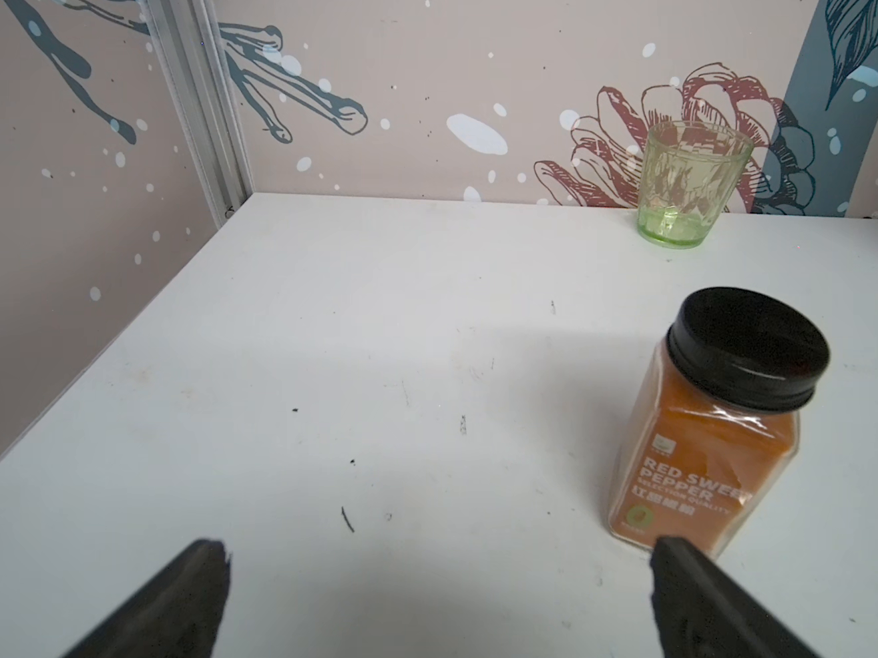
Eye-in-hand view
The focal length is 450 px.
| pre-approach end effector alignment for the orange spice bottle (cm) | right by 9, up by 1 |
